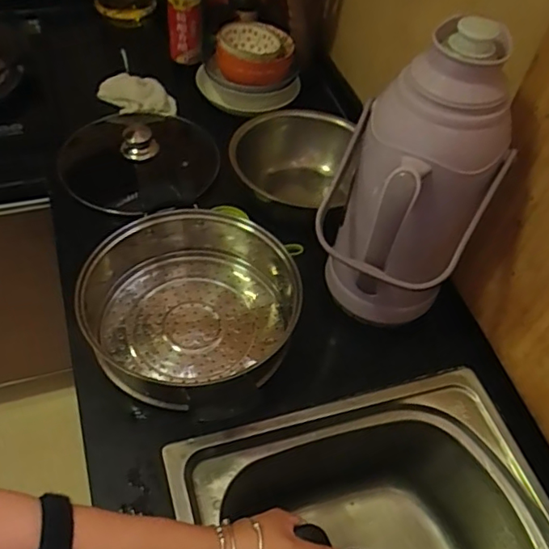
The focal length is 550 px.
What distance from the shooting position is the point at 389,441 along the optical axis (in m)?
0.746

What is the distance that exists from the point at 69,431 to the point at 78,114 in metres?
0.805

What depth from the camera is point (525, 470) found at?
0.659m

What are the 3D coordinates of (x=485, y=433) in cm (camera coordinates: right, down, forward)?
(27.0, 20.4, 68.9)

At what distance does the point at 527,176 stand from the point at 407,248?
0.167 m

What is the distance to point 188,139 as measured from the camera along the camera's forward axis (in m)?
1.059

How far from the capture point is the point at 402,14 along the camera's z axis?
38.33 inches

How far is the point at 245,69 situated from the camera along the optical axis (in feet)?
3.425

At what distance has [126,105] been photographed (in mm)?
1065

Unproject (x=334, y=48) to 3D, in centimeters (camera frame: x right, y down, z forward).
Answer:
(11.9, -44.7, 113.6)

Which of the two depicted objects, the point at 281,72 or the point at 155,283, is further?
the point at 281,72

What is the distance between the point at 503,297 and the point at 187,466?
44.7 cm

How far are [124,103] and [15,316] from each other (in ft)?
1.727

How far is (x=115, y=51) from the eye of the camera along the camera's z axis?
133.8 cm

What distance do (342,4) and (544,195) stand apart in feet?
2.148

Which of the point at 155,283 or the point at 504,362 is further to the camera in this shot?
the point at 155,283

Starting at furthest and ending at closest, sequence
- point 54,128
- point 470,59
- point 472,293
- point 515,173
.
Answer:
1. point 54,128
2. point 472,293
3. point 515,173
4. point 470,59

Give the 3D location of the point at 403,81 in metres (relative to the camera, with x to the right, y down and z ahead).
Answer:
(0.129, -0.193, 0.571)

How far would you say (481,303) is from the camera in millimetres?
737

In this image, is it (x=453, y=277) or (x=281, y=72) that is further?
(x=281, y=72)

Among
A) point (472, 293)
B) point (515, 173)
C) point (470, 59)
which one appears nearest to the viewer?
point (470, 59)

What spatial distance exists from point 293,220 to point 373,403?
382 millimetres

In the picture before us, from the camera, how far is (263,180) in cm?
98.9
